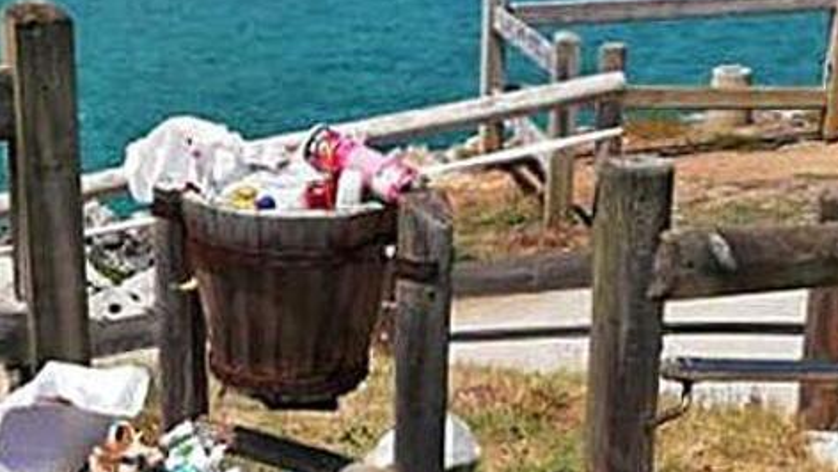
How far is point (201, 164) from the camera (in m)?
4.820
